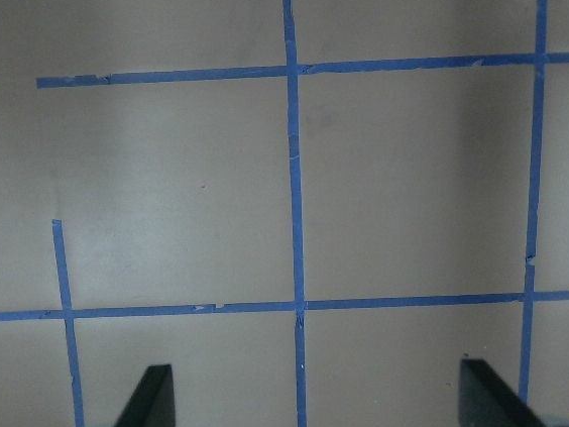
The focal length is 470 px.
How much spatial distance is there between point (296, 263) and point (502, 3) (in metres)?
0.317

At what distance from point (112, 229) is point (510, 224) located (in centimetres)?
40.3

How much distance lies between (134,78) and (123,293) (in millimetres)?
219

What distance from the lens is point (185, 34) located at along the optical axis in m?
0.441

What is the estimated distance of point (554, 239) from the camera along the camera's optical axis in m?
0.477

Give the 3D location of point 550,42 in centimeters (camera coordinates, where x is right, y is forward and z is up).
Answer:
(25.1, 44.0, 16.1)

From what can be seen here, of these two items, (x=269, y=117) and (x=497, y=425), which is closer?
(x=497, y=425)

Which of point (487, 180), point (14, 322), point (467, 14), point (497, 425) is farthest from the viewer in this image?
point (14, 322)

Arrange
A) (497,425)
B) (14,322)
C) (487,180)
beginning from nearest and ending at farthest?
(497,425) < (487,180) < (14,322)

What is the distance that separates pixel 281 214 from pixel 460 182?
180 mm

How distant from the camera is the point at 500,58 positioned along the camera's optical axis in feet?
1.455

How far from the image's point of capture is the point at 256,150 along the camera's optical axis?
0.462 metres

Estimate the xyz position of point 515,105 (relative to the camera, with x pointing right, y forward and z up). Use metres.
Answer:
(0.222, 0.452, 0.104)

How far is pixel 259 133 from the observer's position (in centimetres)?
45.8

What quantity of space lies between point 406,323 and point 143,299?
0.903 ft

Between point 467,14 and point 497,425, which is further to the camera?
point 467,14

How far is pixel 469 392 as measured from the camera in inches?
5.45

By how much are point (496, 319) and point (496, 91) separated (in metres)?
0.232

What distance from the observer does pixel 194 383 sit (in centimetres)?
50.9

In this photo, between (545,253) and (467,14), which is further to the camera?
(545,253)

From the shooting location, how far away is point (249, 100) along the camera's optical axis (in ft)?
1.483

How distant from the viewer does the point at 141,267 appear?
0.485 meters

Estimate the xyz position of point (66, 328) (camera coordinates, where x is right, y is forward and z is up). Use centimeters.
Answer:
(-23.2, 49.8, -12.2)
